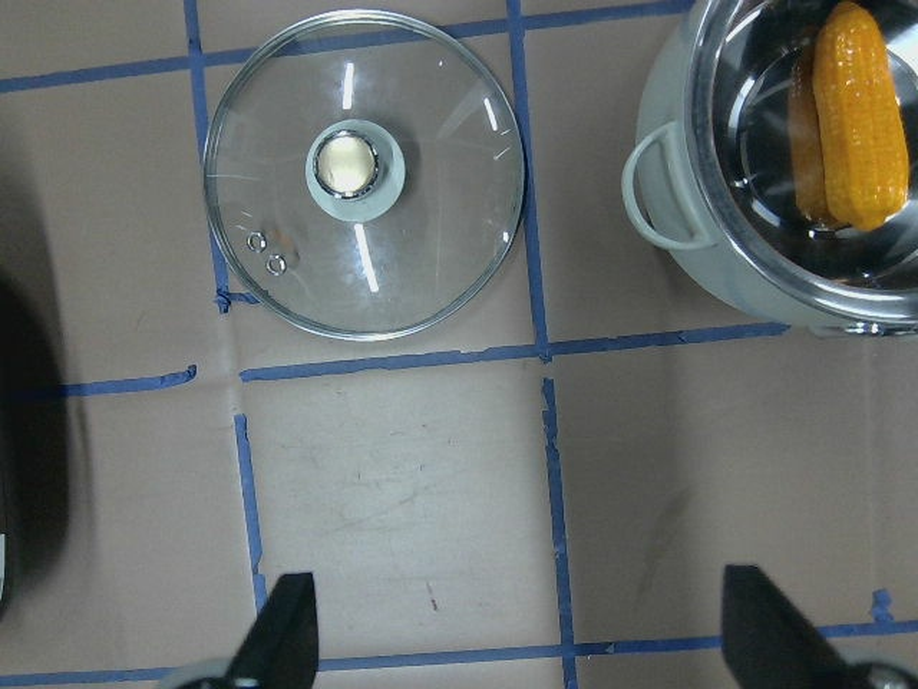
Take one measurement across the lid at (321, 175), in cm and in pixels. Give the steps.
True size ≈ 24.1 cm
Edges: (204, 175), (525, 175)
Size in pixels = 525 - 204 = 321 px
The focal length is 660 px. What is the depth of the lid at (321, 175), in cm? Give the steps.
Distance from the camera = focal length * true size / size in pixels = 660 * 24.1 / 321 = 49.6 cm
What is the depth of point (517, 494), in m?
0.51
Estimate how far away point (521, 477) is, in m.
0.51
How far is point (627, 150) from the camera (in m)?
0.48
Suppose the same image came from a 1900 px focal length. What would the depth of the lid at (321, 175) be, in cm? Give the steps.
Distance from the camera = focal length * true size / size in pixels = 1900 * 24.1 / 321 = 142.6 cm
